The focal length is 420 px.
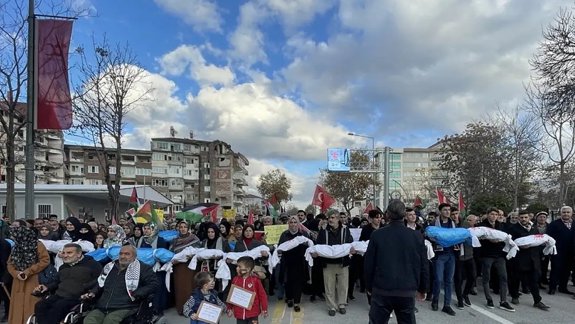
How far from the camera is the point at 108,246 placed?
27.6 ft

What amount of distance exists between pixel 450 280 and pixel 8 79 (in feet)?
42.6

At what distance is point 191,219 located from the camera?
1461 cm

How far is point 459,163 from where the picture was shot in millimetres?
30070

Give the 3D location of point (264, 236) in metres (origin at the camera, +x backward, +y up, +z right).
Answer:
(-9.48, -1.68, -0.53)

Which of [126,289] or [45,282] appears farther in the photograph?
[45,282]

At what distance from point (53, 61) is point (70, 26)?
91 cm

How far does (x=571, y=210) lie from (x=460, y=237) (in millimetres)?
3625

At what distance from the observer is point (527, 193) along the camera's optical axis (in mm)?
33442

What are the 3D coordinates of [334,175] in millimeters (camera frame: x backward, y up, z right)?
(-51703, -1642, 5772)

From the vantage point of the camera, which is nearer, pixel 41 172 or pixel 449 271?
pixel 449 271

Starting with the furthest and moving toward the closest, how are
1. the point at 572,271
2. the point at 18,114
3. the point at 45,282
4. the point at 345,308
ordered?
1. the point at 18,114
2. the point at 572,271
3. the point at 345,308
4. the point at 45,282

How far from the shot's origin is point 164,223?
13711mm

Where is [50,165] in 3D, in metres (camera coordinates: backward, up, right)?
(-67.94, -0.52, -38.52)

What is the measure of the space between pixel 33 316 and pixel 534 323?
7647mm

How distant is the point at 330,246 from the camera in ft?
25.3

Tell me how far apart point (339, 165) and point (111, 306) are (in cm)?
3971

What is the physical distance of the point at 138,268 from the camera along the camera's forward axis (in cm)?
574

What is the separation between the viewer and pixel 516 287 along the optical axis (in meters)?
8.32

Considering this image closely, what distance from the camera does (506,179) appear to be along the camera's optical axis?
27752 millimetres

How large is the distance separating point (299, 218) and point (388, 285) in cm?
650

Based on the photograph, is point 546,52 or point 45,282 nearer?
point 45,282

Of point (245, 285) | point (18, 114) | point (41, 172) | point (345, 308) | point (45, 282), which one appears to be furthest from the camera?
point (41, 172)
